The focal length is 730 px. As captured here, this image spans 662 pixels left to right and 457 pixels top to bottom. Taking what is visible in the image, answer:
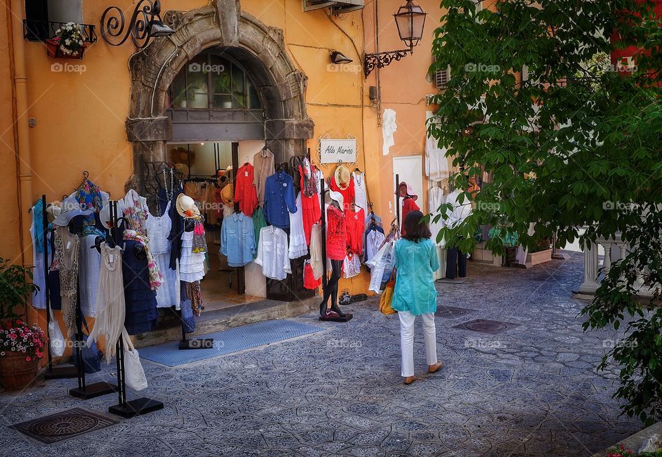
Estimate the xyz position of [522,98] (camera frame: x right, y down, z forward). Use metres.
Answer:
(1.44, -0.97, 5.45)

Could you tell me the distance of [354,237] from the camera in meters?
11.7

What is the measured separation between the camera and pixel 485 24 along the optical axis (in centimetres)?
562

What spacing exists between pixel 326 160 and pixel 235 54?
7.44ft

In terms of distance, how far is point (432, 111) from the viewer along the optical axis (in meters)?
14.3

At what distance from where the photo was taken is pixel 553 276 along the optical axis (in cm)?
1421

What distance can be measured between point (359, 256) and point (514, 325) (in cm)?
294

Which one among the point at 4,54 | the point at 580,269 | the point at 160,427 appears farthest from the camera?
the point at 580,269

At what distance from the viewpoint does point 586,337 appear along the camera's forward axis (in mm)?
9586

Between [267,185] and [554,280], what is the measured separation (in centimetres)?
624

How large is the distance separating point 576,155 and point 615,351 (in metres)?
1.82

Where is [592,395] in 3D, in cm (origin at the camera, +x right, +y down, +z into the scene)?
(266, 169, 738)

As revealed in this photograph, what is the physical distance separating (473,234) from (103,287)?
3.74m

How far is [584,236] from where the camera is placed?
16.8 ft

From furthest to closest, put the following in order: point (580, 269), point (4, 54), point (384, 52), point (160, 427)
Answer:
point (580, 269) → point (384, 52) → point (4, 54) → point (160, 427)

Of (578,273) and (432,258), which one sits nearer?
(432,258)

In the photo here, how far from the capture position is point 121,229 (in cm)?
792

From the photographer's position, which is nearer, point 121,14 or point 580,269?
point 121,14

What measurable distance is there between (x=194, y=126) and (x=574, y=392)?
6.07 m

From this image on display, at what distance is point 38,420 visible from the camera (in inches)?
270

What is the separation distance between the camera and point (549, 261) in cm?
1611

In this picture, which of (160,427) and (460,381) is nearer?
(160,427)

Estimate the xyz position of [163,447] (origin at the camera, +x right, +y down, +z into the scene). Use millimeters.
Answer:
(-1437, 1871, 6223)
